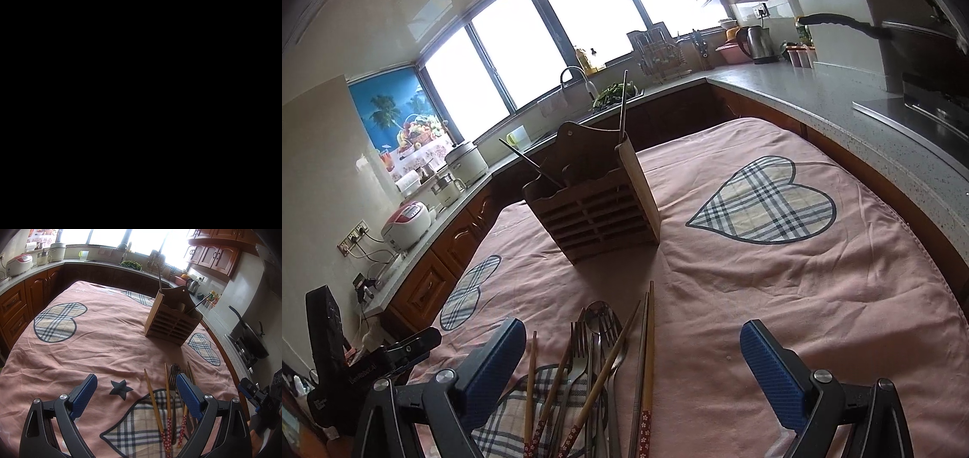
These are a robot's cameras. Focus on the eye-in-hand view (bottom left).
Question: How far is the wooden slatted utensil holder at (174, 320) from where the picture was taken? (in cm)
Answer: It's roughly 29 cm from the lens.

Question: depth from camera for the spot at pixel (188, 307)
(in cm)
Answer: I'd say 32 cm.

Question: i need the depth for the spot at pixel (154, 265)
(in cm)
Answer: I'd estimate 133 cm.

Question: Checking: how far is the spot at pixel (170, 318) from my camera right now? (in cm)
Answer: The depth is 29 cm.

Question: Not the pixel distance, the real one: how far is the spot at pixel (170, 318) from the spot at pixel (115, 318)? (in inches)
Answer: It's about 7 in.

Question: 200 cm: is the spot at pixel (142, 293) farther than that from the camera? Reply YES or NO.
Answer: NO

